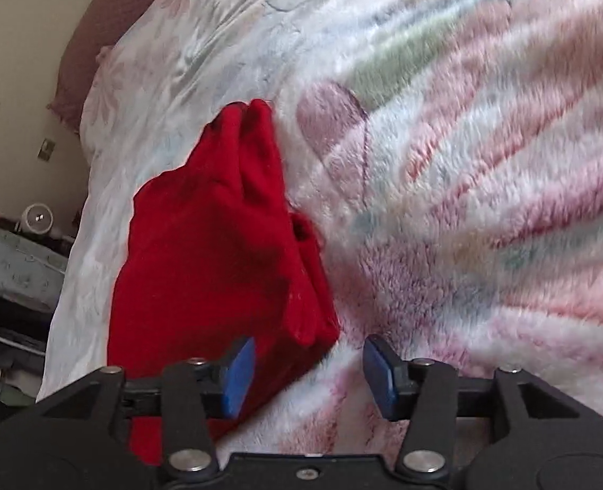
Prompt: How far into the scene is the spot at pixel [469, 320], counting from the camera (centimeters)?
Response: about 12 centimeters

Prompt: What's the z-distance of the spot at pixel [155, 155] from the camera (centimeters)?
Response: about 67 centimeters

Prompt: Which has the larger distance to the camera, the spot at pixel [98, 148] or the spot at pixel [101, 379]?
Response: the spot at pixel [98, 148]

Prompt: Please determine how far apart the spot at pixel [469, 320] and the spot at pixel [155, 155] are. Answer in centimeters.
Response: about 66 centimeters

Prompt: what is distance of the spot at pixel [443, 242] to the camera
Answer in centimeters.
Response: about 14 centimeters

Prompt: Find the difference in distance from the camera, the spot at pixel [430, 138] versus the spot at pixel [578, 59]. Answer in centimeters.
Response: about 5 centimeters

